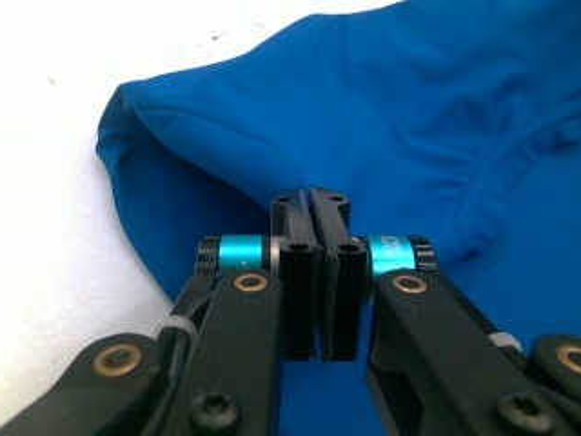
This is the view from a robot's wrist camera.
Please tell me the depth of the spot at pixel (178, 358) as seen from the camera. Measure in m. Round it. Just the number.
0.06
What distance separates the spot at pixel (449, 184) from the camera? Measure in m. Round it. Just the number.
0.20
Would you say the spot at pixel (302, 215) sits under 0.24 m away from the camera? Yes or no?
yes
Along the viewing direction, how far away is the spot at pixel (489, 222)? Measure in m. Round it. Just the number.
0.19
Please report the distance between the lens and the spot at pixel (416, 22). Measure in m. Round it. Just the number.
0.25
